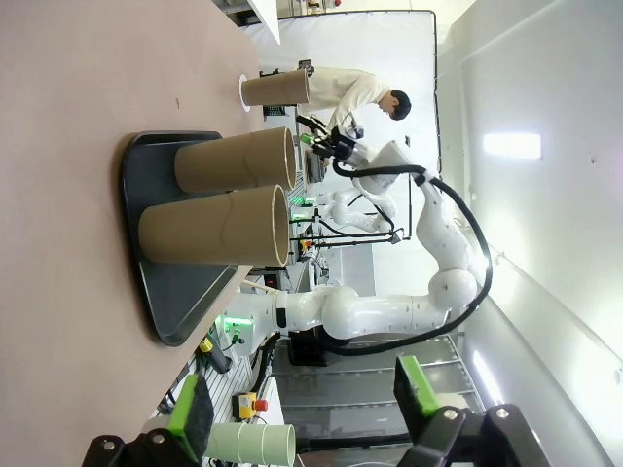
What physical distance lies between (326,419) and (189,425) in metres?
3.19

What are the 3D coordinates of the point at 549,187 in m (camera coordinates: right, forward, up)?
(1.847, 2.211, 0.412)

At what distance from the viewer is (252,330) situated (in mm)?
941

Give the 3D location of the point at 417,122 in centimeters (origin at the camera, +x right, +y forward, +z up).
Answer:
(131.8, 388.0, 141.5)

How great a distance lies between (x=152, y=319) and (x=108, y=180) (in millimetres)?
156

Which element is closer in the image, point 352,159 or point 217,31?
point 217,31

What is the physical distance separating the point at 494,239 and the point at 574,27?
86.87 inches

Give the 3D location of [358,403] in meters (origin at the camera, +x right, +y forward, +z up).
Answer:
(0.494, 3.035, -1.509)

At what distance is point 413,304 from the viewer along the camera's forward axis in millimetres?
904

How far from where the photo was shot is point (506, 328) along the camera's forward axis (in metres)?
2.86

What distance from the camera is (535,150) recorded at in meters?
2.37

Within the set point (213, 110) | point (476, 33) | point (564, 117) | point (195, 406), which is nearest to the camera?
point (195, 406)

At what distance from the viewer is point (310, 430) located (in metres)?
2.79

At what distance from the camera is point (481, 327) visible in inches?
133.29

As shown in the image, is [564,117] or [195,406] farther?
[564,117]

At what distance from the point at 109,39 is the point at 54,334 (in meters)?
0.29

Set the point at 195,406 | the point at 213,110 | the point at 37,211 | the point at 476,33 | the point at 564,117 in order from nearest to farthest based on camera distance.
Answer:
the point at 195,406 < the point at 37,211 < the point at 213,110 < the point at 564,117 < the point at 476,33

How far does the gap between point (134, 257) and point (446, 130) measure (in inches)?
173.54

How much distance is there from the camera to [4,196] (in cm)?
17.9

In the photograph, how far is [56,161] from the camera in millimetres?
234

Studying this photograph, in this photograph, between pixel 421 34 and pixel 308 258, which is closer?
pixel 308 258

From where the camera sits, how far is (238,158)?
42.4 cm

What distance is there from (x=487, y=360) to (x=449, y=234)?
9.866 feet
